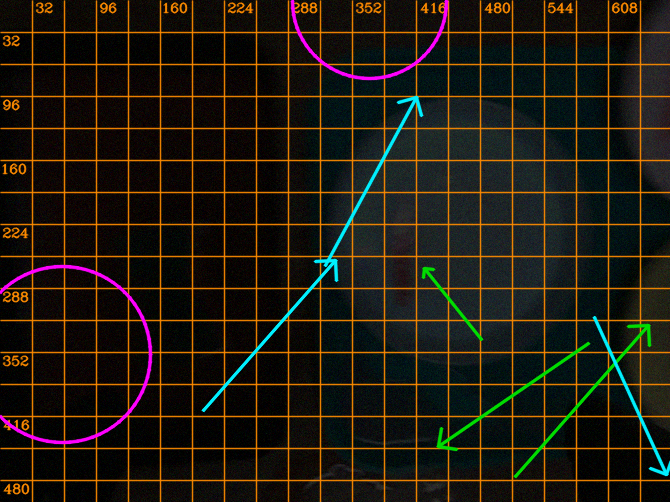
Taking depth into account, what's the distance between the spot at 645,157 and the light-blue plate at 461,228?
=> Close to 15.5 centimeters.
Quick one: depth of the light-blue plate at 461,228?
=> Somewhere near 33.7 centimeters.
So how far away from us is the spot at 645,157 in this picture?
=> The spot at 645,157 sits about 33.8 centimeters away.
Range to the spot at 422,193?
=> That's 33.3 centimeters.
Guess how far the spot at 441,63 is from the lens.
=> It's roughly 32.9 centimeters from the lens.
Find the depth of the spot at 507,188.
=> Maybe 33.6 centimeters.
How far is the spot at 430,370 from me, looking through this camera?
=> About 34.0 centimeters.
